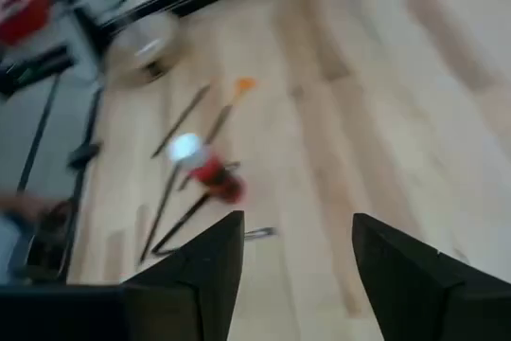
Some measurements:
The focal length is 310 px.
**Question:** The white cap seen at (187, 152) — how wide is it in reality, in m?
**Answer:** Maybe 0.029 meters.

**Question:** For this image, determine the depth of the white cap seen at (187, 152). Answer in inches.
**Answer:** Around 10.6 inches.

